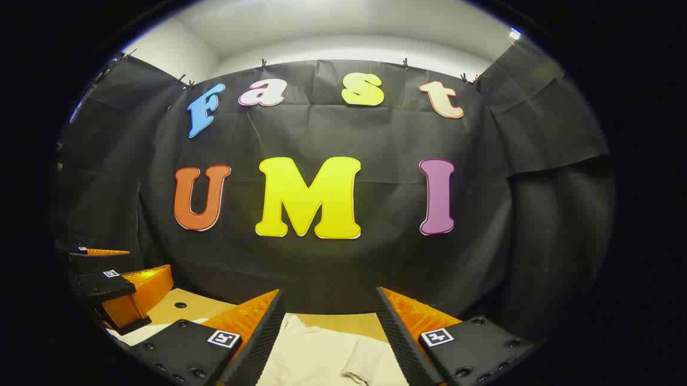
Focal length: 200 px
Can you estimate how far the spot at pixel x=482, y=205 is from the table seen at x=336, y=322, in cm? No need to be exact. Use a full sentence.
Going straight from the table seen at x=336, y=322 to the spot at pixel x=482, y=205 covers 81 centimeters.
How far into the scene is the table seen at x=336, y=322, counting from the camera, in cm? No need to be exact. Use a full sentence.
The table seen at x=336, y=322 appears at a camera distance of 54 centimeters.
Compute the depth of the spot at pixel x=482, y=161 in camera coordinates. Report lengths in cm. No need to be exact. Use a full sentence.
Looking through the camera, the spot at pixel x=482, y=161 is about 73 centimeters away.
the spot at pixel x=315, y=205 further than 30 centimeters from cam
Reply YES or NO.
YES
